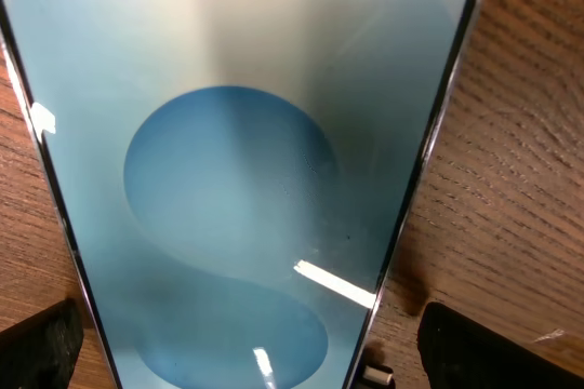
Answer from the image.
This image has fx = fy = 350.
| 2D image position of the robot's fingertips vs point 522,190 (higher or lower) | lower |
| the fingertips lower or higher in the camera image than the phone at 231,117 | lower |
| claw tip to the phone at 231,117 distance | 0.056 m |
